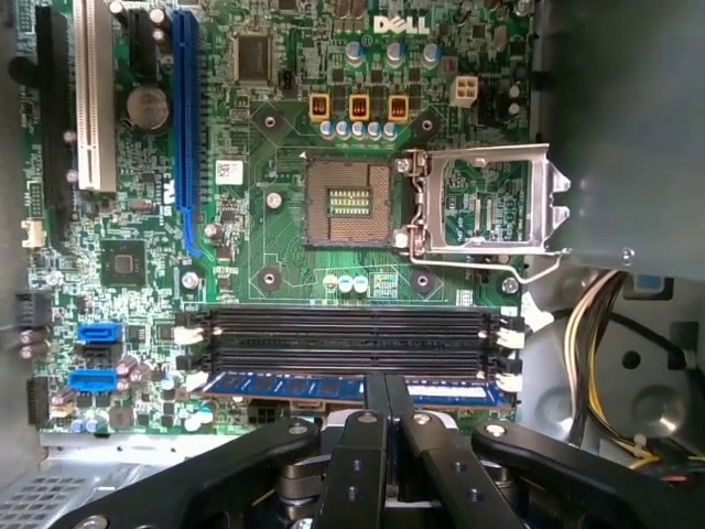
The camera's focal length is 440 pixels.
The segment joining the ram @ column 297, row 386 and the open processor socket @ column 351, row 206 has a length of 9 cm.
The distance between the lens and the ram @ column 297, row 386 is 20 cm.
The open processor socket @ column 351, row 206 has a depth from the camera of 21 cm.
